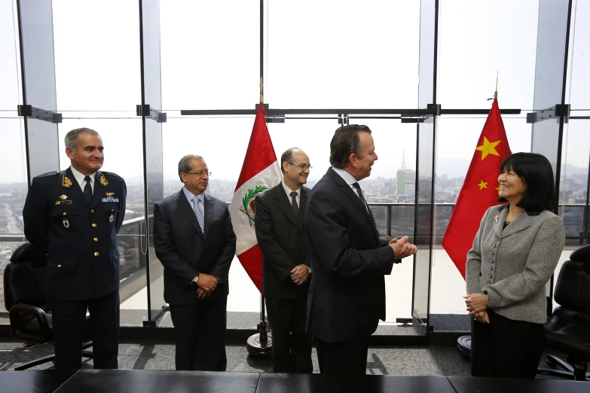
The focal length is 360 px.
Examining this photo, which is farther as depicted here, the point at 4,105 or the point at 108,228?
the point at 4,105

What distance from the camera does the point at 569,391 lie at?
117cm

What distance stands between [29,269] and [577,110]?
437 cm

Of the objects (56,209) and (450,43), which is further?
(450,43)

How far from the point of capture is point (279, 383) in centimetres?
122

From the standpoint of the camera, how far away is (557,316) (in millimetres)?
2445

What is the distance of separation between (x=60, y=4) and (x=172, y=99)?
126cm

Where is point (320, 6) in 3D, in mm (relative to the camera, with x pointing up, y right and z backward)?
(1682, 227, -3162)

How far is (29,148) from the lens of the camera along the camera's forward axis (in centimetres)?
294

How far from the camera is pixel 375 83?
315 centimetres

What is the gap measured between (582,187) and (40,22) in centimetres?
475

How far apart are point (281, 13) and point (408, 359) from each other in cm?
310

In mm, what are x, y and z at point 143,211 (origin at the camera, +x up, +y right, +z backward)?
(-137, -1345, -3176)

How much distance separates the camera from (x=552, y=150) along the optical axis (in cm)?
293

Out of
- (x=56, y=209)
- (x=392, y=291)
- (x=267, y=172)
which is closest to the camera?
(x=56, y=209)

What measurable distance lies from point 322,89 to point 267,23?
2.44ft

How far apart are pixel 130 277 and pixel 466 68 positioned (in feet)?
11.6

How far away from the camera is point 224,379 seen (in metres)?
1.23

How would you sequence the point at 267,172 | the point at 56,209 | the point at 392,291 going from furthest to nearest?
the point at 392,291, the point at 267,172, the point at 56,209

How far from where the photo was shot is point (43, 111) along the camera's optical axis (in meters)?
3.02

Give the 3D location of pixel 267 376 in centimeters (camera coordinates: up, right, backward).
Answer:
(-63, -10, -126)

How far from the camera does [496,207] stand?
1.80 meters

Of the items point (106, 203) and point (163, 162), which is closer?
point (106, 203)
